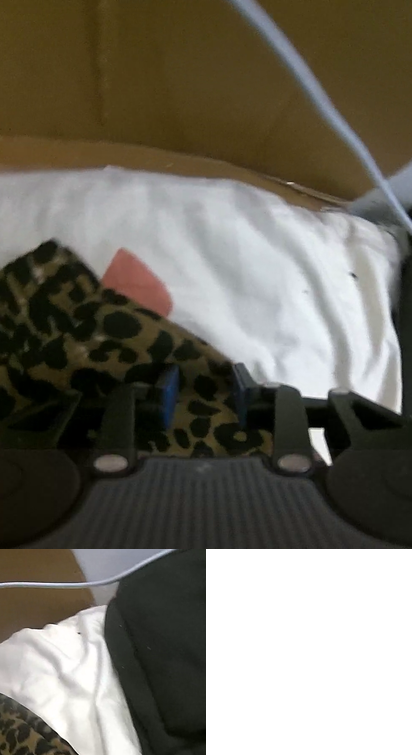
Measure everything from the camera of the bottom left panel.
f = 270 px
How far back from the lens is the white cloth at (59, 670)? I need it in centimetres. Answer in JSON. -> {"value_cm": 29.0}
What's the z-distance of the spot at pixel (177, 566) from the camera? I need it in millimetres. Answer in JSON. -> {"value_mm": 318}
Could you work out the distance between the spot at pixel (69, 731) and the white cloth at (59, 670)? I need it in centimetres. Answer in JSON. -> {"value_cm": 9.1}
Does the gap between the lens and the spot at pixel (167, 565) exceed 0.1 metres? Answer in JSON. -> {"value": true}
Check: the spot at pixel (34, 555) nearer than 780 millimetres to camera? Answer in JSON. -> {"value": true}
